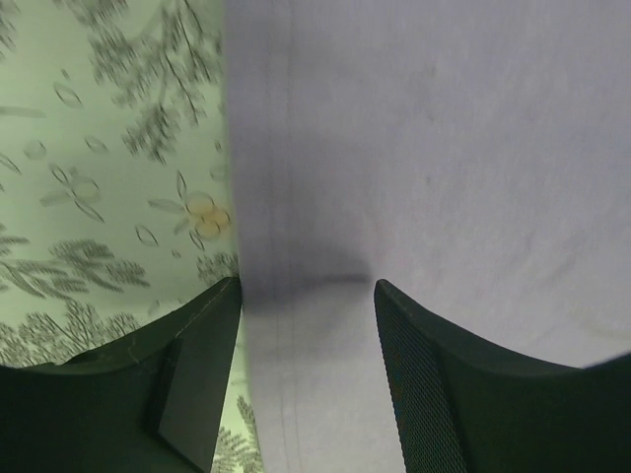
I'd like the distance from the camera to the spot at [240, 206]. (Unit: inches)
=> The z-distance from the camera to the spot at [240, 206] is 5.4 inches.
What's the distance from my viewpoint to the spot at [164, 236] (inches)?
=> The estimated depth of the spot at [164, 236] from the camera is 5.4 inches.
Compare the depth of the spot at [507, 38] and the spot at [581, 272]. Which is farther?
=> Ranking the spot at [507, 38] and the spot at [581, 272] by depth, the farther comes out as the spot at [581, 272].
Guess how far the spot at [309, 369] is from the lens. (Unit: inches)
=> From the lens, the spot at [309, 369] is about 7.0 inches away.
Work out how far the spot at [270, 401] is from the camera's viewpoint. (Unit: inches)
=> The spot at [270, 401] appears at a camera distance of 7.3 inches.
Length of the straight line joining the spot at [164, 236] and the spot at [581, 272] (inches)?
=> A straight line from the spot at [164, 236] to the spot at [581, 272] would be 7.1 inches long.
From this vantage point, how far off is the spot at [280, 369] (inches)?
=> The distance between the lens and the spot at [280, 369] is 6.9 inches.
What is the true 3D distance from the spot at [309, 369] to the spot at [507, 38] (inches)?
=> The spot at [507, 38] lies at a distance from the spot at [309, 369] of about 5.9 inches.
